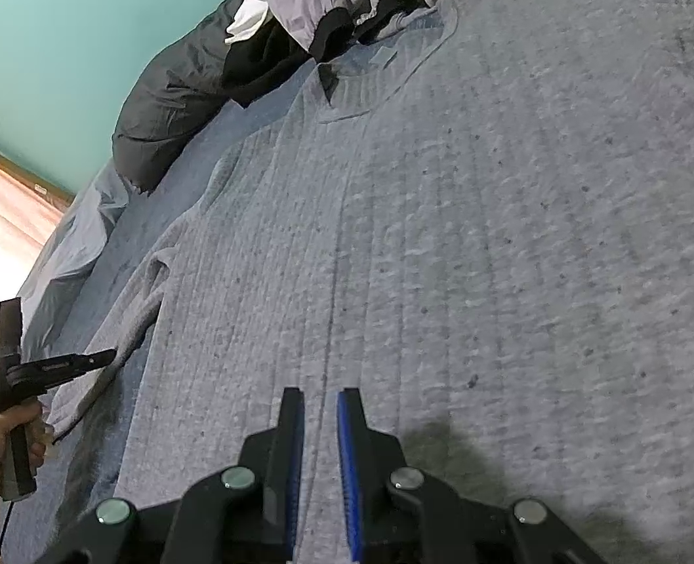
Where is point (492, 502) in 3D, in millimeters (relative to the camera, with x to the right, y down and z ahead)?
(46, 68, 106)

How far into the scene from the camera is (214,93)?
81.3cm

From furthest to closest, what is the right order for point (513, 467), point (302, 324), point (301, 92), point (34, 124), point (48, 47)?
point (34, 124)
point (48, 47)
point (301, 92)
point (302, 324)
point (513, 467)

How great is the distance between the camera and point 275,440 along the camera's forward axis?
0.311 ft

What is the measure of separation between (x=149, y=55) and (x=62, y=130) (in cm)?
64.1

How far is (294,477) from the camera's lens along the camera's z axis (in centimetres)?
8.4

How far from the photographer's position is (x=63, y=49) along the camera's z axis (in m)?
1.039

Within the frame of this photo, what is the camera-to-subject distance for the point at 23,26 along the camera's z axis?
0.923 metres

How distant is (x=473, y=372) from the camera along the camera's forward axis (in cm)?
13.7

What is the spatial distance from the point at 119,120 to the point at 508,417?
1.140 meters

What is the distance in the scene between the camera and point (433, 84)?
0.248m

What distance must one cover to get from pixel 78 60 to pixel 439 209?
1.581 m

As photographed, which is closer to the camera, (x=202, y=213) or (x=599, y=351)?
(x=599, y=351)

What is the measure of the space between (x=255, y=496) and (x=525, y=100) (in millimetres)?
214

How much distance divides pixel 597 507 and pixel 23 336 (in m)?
1.197

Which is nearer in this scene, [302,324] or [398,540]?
[398,540]

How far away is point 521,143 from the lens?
0.573ft

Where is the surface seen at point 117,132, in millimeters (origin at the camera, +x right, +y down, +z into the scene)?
(-600, -407, 894)

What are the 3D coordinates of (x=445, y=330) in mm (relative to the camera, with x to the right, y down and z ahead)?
(39, 19, 154)

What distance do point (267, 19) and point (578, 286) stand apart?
72.2 cm

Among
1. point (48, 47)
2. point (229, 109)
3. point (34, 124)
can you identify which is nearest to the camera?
point (229, 109)

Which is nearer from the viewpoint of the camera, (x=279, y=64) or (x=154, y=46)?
(x=279, y=64)

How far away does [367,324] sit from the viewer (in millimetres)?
182
